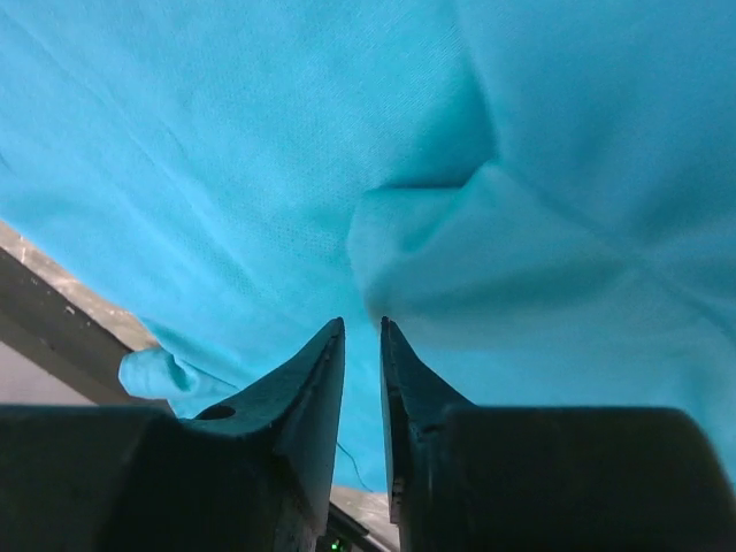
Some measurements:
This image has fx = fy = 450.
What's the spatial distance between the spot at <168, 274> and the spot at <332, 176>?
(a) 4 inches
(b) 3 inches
a

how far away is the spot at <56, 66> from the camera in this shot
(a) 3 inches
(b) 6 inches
b

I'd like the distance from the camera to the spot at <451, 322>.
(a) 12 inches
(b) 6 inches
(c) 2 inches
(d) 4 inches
b

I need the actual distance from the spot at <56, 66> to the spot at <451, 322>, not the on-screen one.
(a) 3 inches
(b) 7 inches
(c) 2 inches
b

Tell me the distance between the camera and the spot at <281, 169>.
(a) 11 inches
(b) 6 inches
b

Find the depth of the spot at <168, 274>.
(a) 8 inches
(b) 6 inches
a

